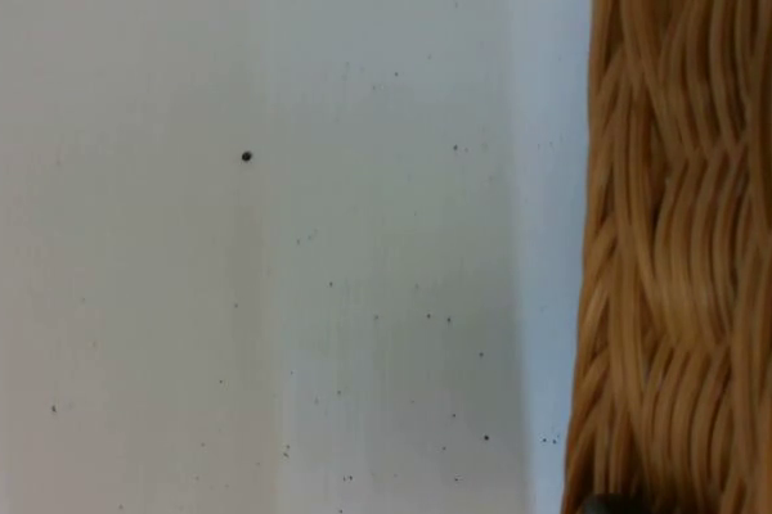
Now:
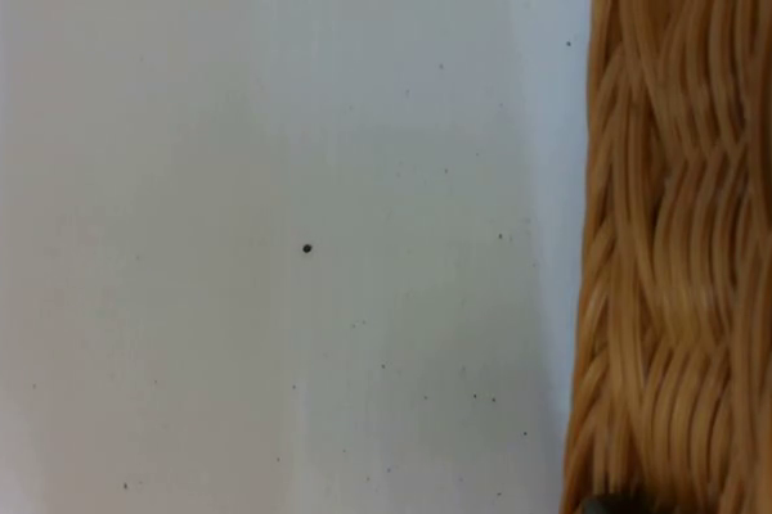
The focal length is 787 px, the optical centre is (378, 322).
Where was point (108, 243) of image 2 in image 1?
[23, 147]
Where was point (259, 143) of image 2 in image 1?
[188, 38]
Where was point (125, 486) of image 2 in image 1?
[55, 410]
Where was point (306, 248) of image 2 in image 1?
[246, 156]
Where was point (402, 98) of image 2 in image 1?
out of view
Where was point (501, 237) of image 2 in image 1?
[455, 145]
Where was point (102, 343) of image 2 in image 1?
[21, 257]
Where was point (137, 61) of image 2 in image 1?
out of view
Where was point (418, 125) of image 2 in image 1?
[365, 22]
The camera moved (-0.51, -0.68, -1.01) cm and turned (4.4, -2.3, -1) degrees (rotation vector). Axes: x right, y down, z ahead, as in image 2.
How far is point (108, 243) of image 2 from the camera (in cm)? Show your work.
Same point in image 1: (23, 147)
Lens distortion: small
With the camera's turn undone = (23, 147) rotated by (-4.4, 2.3, 1) degrees = (67, 206)
Disparity in x = 67 − 108 = -41 px
Pixels from centre = 67 − 378 = -311 px
Depth = (focal length × move right − pixels from centre × move ahead) / disparity = (787 × (-0.51) − (-311) × (-1.01)) / (-41) = (-401.37 − 314.11) / (-41) = -715.48 / (-41) = 17.5 cm
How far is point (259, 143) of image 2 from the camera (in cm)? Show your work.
Same point in image 1: (188, 38)
Lens distortion: small
With the camera's turn undone = (188, 38) rotated by (-4.4, 2.3, 1) degrees = (230, 104)
Disparity in y = 104 − 143 = -39 px
Pixels from centre = 104 − 322 = -218 px
Depth = (focal length × move down − pixels from centre × move ahead) / disparity = (787 × (-0.68) − (-218) × (-1.01)) / (-39) = (-535.16 − 220.18) / (-39) = -755.34 / (-39) = 19.4 cm
